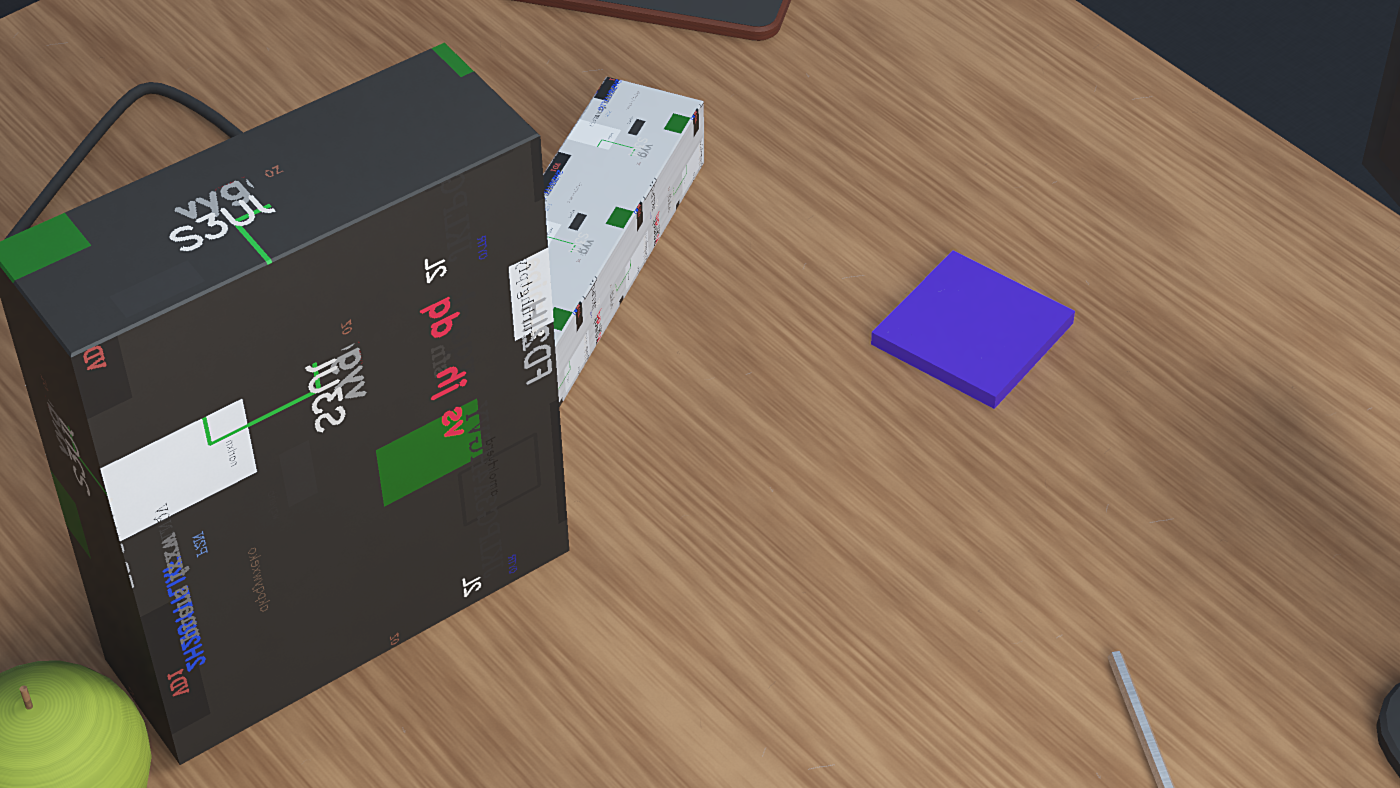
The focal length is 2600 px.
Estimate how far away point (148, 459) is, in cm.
82.5
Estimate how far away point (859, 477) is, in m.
1.024
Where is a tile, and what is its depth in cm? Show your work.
Location: (973, 328)
Endpoints: (909, 294), (1037, 361)
Apparent size = sqrt((1037 - 909)**2 + (361 - 294)**2) = 144 px
Real size ~ 6.2 cm
Distance = focal length * real size / apparent size = 2600 * 6.2 / 144 = 111.9 cm
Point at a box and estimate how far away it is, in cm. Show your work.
Location: (299, 392)
Endpoints: (63, 515), (551, 296)
Apparent size = sqrt((551 - 63)**2 + (515 - 296)**2) = 535 px
Real size ~ 18.2 cm
Distance = focal length * real size / apparent size = 2600 * 18.2 / 535 = 88.4 cm
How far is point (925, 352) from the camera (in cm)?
106.0
